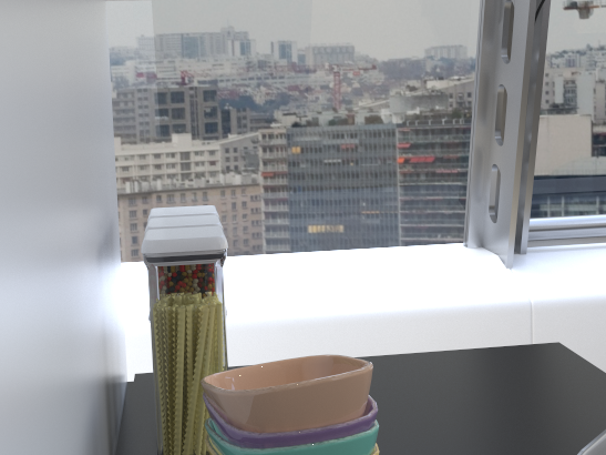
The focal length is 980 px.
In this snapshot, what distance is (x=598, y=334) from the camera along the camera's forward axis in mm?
3305

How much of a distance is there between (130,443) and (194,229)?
0.34 metres

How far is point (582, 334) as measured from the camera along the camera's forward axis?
3.30 meters

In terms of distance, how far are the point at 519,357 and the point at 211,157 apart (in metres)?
1.89

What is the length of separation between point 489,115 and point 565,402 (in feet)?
6.88

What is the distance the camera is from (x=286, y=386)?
1030 mm

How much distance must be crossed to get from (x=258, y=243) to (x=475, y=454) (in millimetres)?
2335

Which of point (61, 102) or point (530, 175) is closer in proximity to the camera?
point (61, 102)

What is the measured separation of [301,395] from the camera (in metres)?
1.04

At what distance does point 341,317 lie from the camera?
319 centimetres

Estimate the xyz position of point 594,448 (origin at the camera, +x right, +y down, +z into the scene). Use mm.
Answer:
(83, 63, 282)

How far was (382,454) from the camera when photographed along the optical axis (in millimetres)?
1360

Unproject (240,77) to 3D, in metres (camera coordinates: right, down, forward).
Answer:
(-0.21, -0.52, 3.36)

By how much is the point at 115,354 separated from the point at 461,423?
54 cm

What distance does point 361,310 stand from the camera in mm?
3206

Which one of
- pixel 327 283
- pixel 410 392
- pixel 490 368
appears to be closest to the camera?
pixel 410 392

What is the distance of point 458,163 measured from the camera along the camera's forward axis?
3.60 meters

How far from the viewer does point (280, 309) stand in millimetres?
3203

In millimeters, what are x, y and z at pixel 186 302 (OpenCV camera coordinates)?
(-152, 98, 1296)

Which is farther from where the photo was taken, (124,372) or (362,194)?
(362,194)

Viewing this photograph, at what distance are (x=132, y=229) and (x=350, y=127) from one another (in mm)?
864

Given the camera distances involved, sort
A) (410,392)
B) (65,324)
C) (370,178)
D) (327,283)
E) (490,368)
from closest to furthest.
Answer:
(65,324), (410,392), (490,368), (327,283), (370,178)

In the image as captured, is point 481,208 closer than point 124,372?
No
